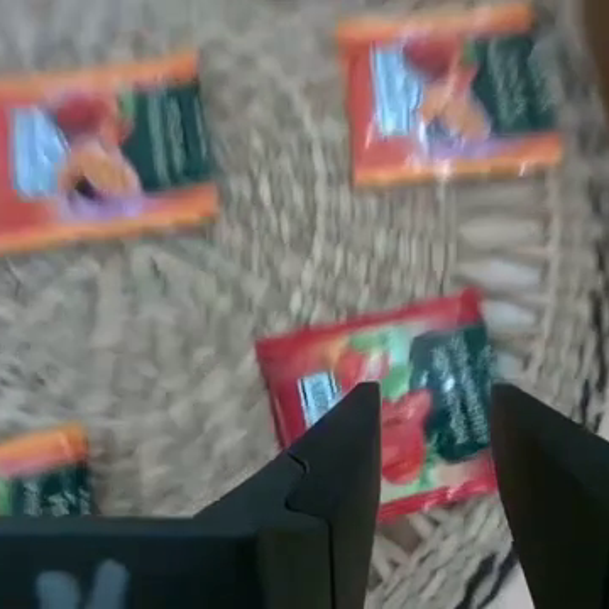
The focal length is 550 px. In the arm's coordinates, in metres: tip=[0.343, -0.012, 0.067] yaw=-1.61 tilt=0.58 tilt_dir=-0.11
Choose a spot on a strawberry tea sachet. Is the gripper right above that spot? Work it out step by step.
Strawberry tea sachet: at (413, 347)
Going straight down, the gripper lands at: (408, 412)
Gap right in the picture ≈ 0.002 m
Gap up in the picture ≈ 0.021 m
Picture right, in the arm's axes = (cos(yaw), sin(yaw)) = (cos(-1.61), sin(-1.61)) = (-0.039, -0.999)
Picture up, in the arm's axes = (-sin(yaw), cos(yaw)) = (0.999, -0.039)
Move = gap right × picture right + gap up × picture up = 0.002 × (-0.039, -0.999) + 0.021 × (0.999, -0.039) = (0.021, -0.003) m
Target = tip + move = (0.343, -0.012) + (0.021, -0.003) = (0.364, -0.015) m
Length of the move = √(0.021² + (-0.003)²) = 0.021 m
Lined up (within 0.02 m)? 0.021 ≥ 0.02, so no
